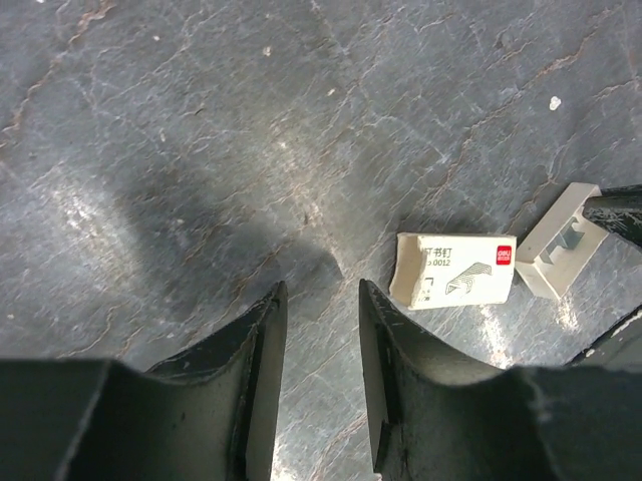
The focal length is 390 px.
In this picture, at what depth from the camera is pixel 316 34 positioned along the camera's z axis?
135 millimetres

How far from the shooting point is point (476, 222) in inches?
7.14

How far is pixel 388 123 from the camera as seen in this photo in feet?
0.501

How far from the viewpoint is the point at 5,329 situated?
0.397ft

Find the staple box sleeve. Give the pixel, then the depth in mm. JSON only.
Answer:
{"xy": [453, 271], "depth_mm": 161}

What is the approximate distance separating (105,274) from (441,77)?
14.4 cm

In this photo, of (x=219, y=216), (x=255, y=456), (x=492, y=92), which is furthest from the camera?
(x=492, y=92)

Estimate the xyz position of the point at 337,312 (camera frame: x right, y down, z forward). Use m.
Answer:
(0.004, 0.029, 0.164)

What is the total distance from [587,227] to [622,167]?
4.4cm

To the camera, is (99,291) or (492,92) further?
(492,92)

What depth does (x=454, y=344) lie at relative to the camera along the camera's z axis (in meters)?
0.195

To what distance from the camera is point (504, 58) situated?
16.6 centimetres

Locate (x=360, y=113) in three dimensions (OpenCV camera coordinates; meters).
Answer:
(0.013, -0.048, 0.148)

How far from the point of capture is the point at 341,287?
0.162 m

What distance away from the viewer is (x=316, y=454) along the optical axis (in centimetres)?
17.9

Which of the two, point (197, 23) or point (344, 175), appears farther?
point (344, 175)

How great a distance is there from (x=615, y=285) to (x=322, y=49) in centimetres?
22.1

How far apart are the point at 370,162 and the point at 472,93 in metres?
0.055
